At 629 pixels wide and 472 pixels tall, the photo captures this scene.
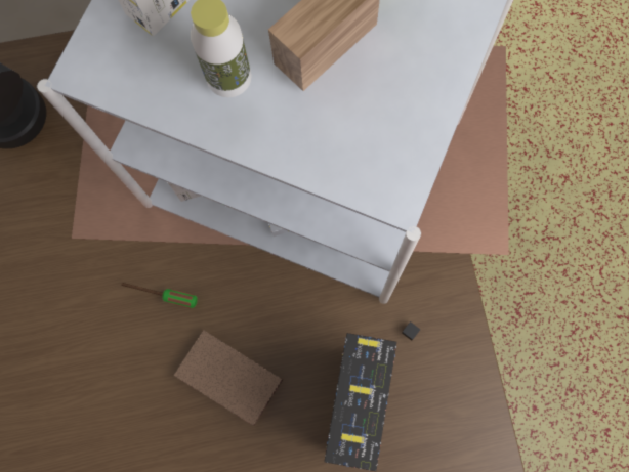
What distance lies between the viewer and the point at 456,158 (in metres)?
1.11

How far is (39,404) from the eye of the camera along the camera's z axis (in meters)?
1.03

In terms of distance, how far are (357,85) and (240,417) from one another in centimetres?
52.2

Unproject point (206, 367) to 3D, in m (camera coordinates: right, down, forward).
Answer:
(-0.154, 0.187, 1.021)

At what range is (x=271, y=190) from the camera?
35.03 inches

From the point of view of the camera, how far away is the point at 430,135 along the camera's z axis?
0.69 meters

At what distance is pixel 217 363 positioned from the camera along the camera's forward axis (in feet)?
3.35

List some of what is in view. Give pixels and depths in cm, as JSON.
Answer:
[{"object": "screwdriver", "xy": [171, 296], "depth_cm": 104.8}, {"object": "bottle", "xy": [219, 47], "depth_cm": 62.1}, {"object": "box", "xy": [361, 402], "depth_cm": 80.8}, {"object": "block", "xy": [325, 24], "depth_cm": 65.1}]

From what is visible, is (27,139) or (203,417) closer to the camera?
(203,417)

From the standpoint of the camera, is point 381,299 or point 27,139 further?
point 27,139

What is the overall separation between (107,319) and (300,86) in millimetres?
537

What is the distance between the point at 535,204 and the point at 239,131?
1193 mm

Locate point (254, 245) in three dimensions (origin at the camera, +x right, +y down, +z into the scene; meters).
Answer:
(-0.090, 0.014, 1.076)

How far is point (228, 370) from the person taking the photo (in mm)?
1019

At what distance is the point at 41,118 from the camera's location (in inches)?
44.18

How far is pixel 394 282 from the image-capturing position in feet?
2.89

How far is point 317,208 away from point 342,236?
47mm
